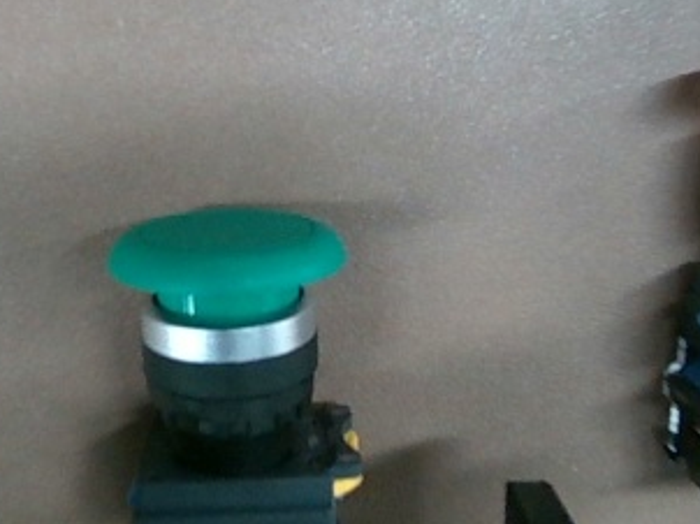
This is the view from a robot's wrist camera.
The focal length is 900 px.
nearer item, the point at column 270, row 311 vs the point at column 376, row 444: The point at column 270, row 311.
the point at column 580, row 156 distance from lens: 17 cm.
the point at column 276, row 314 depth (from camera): 14 cm.
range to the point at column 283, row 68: 16 cm.
